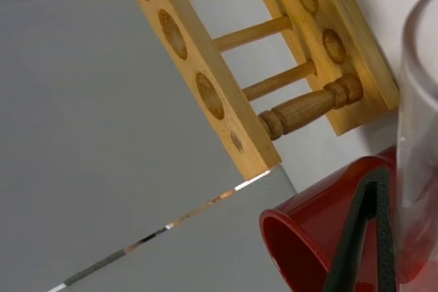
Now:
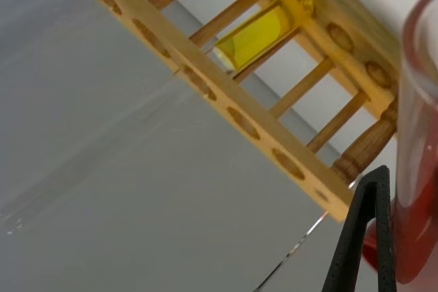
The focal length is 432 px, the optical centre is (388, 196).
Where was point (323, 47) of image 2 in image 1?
[285, 3]
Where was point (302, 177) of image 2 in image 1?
[220, 116]
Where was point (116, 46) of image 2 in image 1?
out of view
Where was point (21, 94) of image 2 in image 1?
out of view
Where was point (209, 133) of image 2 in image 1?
[124, 64]
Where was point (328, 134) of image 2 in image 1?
[262, 90]
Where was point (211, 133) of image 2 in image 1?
[127, 64]
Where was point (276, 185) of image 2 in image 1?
[183, 144]
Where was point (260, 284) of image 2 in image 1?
[128, 245]
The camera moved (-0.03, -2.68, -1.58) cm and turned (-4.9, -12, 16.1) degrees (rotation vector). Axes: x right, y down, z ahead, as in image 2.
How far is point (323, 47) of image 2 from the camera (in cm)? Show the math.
In image 1: (285, 3)
Lens distortion: small
Corrected for the turn = (285, 3) rotated by (4.9, 12, -16.1) degrees = (320, -10)
Shift in y = -10 - 47 = -57 px
Pixels from centre = -10 - 196 = -206 px
Depth = (focal length * move down - pixels from centre * move ahead) / shift = (432 * (-2.68) - (-206) * (-1.58)) / (-57) = (-1157.76 - 325.48) / (-57) = -1483.24 / (-57) = 26.0 cm
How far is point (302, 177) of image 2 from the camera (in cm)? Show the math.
In image 1: (220, 116)
Lens distortion: small
Corrected for the turn = (220, 116) rotated by (4.9, 12, -16.1) degrees = (295, 119)
Shift in y = 119 - 177 = -58 px
Pixels from centre = 119 - 196 = -77 px
Depth = (focal length * move down - pixels from centre * move ahead) / shift = (432 * (-2.68) - (-77) * (-1.58)) / (-58) = (-1157.76 - 121.66) / (-58) = -1279.42 / (-58) = 22.1 cm
